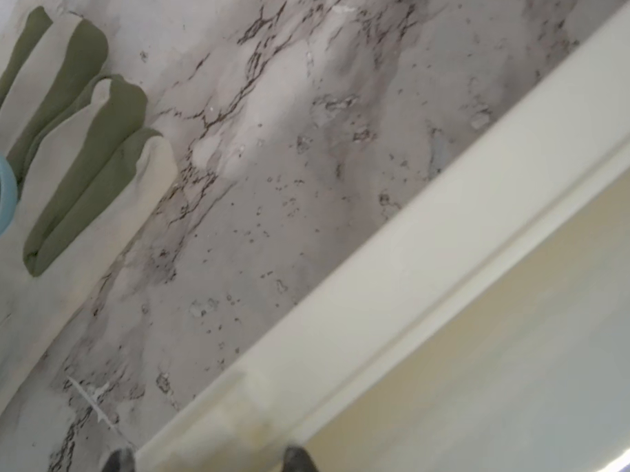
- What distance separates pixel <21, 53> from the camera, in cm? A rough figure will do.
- 20 centimeters.
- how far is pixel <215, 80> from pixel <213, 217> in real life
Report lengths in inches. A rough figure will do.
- 2 inches.
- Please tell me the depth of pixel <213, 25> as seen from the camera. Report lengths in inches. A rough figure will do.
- 8 inches.
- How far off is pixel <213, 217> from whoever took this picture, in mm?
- 186 millimeters.
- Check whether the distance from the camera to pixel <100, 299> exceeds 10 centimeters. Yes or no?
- Yes.
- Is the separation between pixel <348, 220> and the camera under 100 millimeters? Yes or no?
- No.
